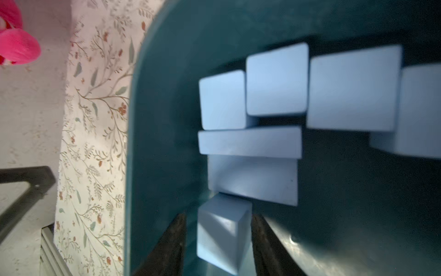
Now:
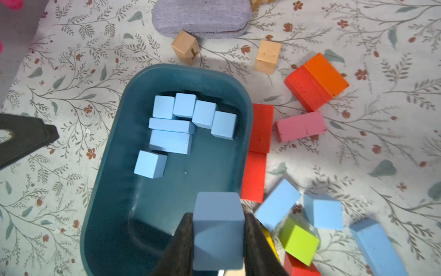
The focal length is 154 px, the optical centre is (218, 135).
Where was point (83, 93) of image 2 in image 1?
[115, 86]
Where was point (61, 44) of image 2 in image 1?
[90, 25]
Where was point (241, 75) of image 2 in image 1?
out of view
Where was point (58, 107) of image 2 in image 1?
[98, 110]
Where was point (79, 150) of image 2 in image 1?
[121, 165]
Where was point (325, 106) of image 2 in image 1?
out of view
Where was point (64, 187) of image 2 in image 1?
[115, 209]
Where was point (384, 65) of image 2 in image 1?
out of view
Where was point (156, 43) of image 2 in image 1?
out of view
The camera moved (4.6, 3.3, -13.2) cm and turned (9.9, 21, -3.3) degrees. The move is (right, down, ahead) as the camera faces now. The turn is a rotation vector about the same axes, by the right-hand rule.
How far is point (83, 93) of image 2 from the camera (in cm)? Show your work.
Same point in image 1: (115, 86)
Lens distortion: small
Corrected for the turn = (115, 86) rotated by (-9.9, -21, 3.3) degrees = (15, 91)
Parallax in x = 15 - 83 = -68 px
Pixels from centre = 15 - 218 = -203 px
Depth = (focal length * move right - pixels from centre * move ahead) / parallax = (154 * 4.6 - (-203) * (-13.2)) / (-68) = (708.4 - 2679.6) / (-68) = -1971.2 / (-68) = 29.0 cm
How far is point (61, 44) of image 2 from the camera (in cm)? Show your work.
Same point in image 1: (90, 25)
Lens distortion: small, but non-square pixels can throw off triangulation
Depth ~ 31.1 cm
